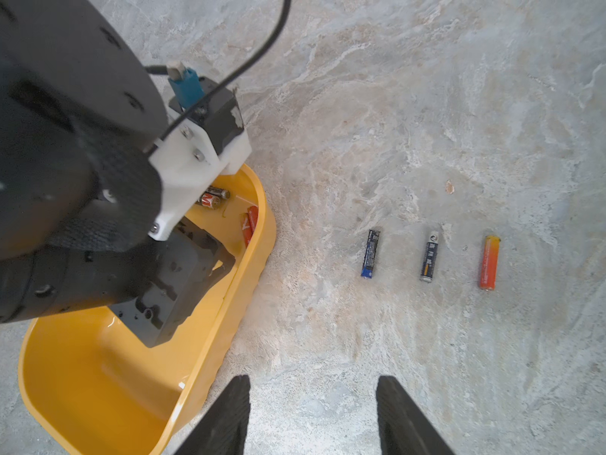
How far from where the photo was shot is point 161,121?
0.090 meters

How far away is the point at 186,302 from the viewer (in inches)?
6.68

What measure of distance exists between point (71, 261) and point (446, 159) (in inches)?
11.37

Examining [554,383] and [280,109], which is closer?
[554,383]

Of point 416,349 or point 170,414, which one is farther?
point 170,414

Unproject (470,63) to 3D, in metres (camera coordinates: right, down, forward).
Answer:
(0.172, -0.156, 0.263)

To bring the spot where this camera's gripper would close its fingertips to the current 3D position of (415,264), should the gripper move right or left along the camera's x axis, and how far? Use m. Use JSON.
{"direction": "right", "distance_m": 0.099}

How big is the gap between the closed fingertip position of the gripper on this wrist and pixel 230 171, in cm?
14.3

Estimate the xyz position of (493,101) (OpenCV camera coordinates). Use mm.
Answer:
(187, -114, 247)

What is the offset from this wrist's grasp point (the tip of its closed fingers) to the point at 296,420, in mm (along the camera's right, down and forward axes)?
(-10, 106, 129)

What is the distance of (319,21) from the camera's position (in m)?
0.323

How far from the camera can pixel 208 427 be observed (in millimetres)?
63

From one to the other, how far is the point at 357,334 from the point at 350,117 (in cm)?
21.0

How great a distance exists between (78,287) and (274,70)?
0.291 metres

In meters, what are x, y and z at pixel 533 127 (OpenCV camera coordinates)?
(0.214, -0.086, 0.232)

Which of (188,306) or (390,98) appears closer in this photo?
(188,306)

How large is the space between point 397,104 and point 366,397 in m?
0.268

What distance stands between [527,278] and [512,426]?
0.355ft

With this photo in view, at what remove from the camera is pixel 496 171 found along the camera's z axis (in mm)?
232

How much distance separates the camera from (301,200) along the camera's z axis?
0.273 metres

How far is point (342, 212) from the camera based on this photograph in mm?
259

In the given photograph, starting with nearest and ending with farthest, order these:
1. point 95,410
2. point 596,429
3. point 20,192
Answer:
point 20,192, point 596,429, point 95,410

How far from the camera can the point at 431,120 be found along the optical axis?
25.9cm

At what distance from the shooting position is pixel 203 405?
0.245 meters

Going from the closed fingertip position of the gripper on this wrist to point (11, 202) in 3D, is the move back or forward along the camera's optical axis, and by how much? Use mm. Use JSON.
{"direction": "back", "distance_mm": 27}

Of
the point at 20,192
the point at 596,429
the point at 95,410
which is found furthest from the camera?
the point at 95,410

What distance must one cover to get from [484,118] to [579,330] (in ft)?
0.614
